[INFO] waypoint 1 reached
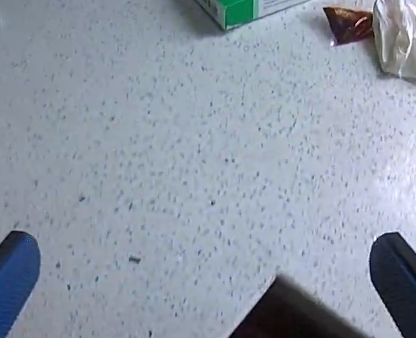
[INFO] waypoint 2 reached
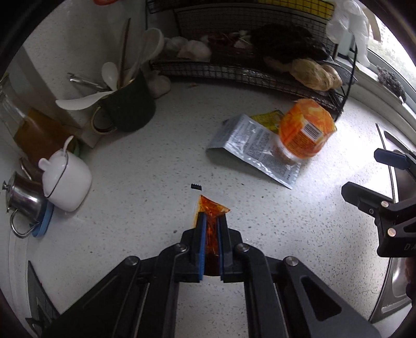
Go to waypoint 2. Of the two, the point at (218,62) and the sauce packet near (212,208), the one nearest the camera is the sauce packet near (212,208).
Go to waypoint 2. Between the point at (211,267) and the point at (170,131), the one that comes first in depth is the point at (211,267).
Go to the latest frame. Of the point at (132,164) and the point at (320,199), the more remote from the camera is the point at (132,164).
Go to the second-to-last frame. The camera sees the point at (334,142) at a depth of 25.4 cm.
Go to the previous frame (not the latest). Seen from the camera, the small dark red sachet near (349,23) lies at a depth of 29.1 cm.
